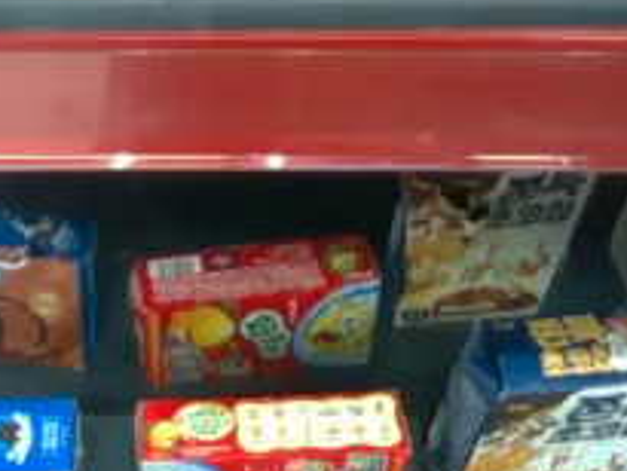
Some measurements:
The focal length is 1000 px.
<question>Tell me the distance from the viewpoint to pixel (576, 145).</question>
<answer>31.3 centimeters</answer>
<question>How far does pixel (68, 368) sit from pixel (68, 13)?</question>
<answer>41.0 centimeters</answer>
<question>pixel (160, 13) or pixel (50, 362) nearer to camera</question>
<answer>pixel (160, 13)</answer>
